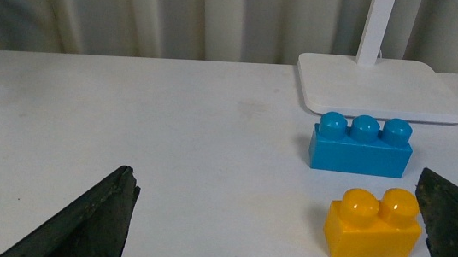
Is the gripper going to be short of the yellow block at column 372, row 225 even after moving 24 cm in the direction it points? Reply YES or NO.
NO
Should you shift left or right to be lined up with the yellow block at column 372, row 225?
Right
